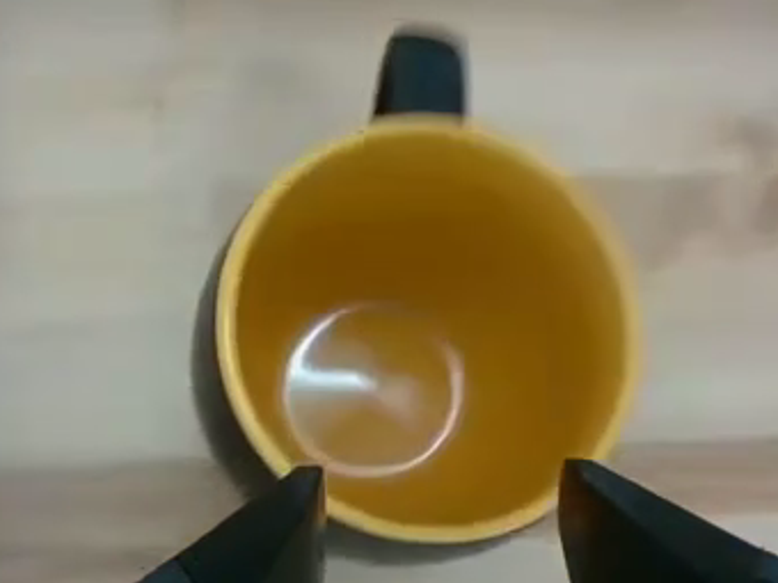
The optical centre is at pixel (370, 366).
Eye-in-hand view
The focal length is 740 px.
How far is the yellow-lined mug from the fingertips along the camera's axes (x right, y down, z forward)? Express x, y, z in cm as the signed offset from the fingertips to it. (0.6, -2.3, 14.8)
